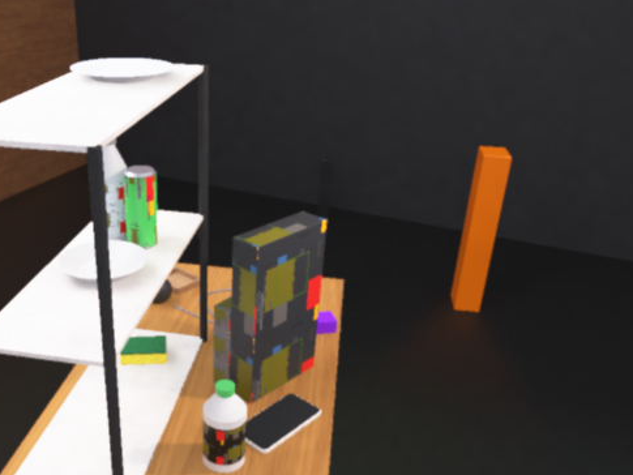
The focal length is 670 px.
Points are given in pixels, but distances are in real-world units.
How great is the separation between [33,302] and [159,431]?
1.084ft

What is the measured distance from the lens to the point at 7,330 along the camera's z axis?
33.40 inches

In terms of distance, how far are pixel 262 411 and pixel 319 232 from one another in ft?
1.092

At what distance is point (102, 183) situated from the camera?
0.707 metres

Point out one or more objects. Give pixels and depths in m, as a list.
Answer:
- bottle (223, 429): 1.008 m
- phone (279, 422): 1.158 m
- box (274, 303): 1.170 m
- tray (182, 281): 1.620 m

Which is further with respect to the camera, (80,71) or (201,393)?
(201,393)

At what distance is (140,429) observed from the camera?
1.101 meters

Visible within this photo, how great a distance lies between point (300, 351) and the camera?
4.218ft

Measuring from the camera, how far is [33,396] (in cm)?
254.2

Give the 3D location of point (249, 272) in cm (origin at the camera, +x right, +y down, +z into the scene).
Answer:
(-11.1, 5.8, 111.2)

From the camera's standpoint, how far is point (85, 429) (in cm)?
108.5

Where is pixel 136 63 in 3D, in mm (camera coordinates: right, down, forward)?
(-299, -289, 1100)

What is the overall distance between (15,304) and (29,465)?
0.913 ft

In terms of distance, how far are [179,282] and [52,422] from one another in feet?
1.876

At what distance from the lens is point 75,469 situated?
0.999m

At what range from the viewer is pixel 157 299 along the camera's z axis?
1482 millimetres
